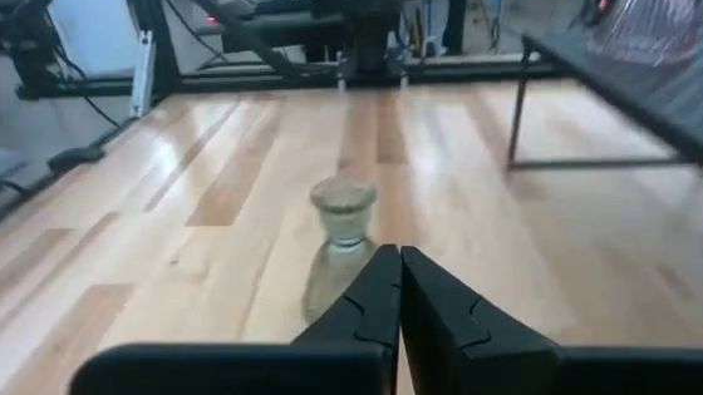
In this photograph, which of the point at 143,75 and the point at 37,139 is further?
the point at 143,75

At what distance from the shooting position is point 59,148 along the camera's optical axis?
528 millimetres

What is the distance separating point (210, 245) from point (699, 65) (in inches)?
14.71

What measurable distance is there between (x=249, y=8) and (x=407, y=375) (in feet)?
3.194

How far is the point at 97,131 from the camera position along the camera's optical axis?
1.885 ft

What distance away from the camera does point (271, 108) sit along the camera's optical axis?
2.048 ft

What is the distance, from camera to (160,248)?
34.6cm

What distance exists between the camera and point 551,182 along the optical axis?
400 millimetres

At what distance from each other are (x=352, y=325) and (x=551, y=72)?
2.418 feet

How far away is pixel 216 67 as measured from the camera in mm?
800

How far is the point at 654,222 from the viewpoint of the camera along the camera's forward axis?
33.6 cm

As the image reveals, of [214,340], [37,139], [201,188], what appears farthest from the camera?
[37,139]

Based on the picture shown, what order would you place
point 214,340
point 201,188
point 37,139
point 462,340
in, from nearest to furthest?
point 462,340
point 214,340
point 201,188
point 37,139

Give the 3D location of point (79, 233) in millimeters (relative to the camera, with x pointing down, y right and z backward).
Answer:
(32, -242, -370)

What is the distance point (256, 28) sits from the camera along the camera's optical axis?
91.8 cm

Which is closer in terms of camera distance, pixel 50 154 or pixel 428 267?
pixel 428 267

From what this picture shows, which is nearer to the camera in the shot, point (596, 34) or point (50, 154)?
point (596, 34)

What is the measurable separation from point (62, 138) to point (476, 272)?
0.557 meters

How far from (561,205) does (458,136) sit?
6.71 inches

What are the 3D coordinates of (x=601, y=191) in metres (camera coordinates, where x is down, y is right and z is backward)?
(-0.006, 0.237, -0.381)

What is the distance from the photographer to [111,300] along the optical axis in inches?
11.72

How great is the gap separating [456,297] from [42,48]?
87.4 cm

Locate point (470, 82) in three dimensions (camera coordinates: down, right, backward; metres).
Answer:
(-0.194, 0.199, -0.681)
